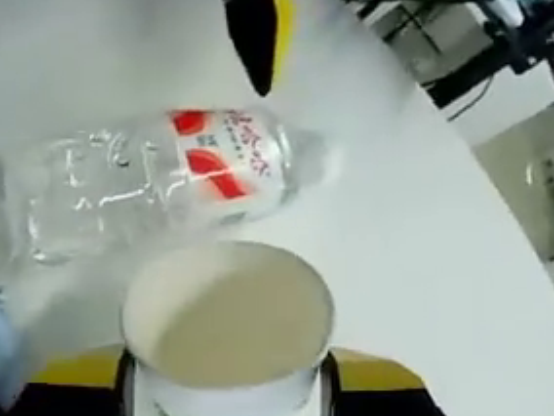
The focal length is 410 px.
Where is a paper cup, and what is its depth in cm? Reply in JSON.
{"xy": [227, 321], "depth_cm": 10.7}
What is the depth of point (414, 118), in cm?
38.9
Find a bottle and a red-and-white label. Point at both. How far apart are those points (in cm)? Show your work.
Bottle: at (192, 168), depth ~ 15.7 cm
Red-and-white label: at (231, 153), depth ~ 16.9 cm
Difference in the image plane ~ 1.6 cm
Depth difference = 16.9 - 15.7 = 1.2 cm
Straight-line distance = sqrt(difference in the image plane**2 + depth difference**2) = sqrt(1.6**2 + 1.2**2) = 2.0 cm
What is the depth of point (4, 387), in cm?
13.0
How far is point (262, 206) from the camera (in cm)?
17.8
